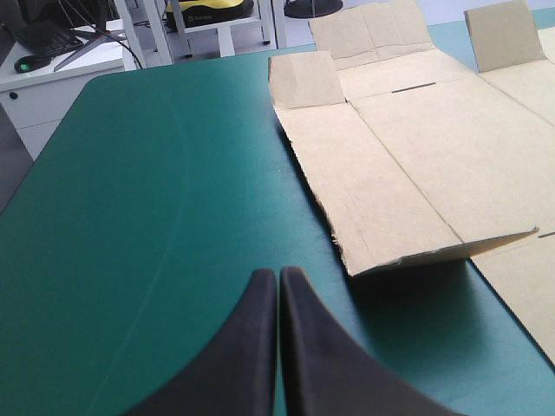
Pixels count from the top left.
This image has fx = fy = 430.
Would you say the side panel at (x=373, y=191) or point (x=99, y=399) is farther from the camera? side panel at (x=373, y=191)
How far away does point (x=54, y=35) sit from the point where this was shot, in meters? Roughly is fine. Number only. 1.50
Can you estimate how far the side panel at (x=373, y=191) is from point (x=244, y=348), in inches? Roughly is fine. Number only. 14
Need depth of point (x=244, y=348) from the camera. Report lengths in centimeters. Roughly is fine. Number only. 8
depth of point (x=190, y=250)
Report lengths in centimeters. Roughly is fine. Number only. 39
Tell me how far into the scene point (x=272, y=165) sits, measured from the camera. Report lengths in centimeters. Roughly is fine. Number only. 47
